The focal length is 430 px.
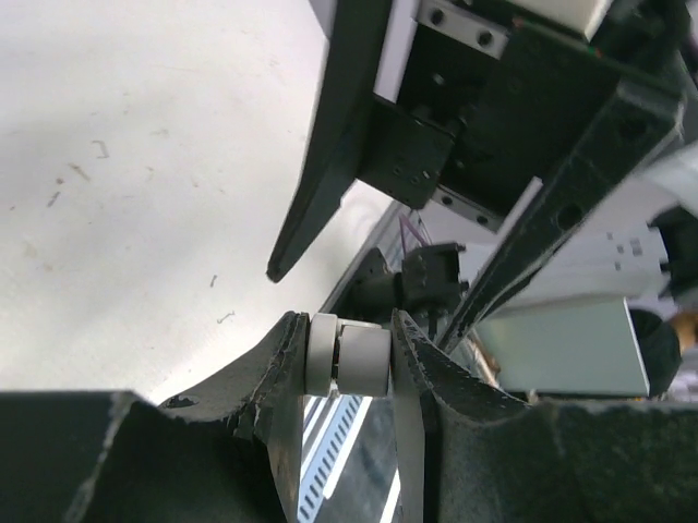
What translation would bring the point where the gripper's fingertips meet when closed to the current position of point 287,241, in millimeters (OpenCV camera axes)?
(-26, -28, 31)

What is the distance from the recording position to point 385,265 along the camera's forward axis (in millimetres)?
633

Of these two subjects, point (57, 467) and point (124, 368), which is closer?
point (57, 467)

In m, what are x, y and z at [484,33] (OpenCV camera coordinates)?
(0.050, -0.085, 0.156)

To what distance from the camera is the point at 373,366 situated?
128mm

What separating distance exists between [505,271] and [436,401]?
0.10m

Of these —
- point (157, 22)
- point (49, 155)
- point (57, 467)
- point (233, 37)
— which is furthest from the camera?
point (233, 37)

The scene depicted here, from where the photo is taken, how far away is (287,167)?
49.8 centimetres

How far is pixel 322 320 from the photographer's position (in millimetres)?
134

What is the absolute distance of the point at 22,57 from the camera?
0.28m

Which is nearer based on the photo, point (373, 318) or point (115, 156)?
point (115, 156)

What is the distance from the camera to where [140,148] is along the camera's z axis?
1.113ft

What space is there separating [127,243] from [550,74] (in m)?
0.29

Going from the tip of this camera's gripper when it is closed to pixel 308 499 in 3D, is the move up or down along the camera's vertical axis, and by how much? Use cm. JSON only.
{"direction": "down", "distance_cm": 20.8}

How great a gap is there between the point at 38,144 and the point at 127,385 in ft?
0.56

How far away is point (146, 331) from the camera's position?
31.0 centimetres

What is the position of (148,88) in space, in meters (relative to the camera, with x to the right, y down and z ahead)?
(-0.170, -0.150, 0.359)

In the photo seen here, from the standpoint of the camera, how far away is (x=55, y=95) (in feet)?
0.96

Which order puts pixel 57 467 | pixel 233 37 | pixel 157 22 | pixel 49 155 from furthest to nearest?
1. pixel 233 37
2. pixel 157 22
3. pixel 49 155
4. pixel 57 467

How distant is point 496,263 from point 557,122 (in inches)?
2.22

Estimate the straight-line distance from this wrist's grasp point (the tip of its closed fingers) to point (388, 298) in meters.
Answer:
0.36

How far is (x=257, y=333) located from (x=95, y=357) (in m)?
0.15

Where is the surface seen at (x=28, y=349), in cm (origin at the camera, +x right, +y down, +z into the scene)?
(-18.7, 4.9, 24.7)

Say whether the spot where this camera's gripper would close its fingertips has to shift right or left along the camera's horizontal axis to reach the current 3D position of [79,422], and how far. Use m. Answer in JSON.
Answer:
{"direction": "left", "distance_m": 0.021}

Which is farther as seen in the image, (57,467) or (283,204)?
(283,204)

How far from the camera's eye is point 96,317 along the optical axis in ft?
0.93

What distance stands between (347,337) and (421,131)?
0.11 metres
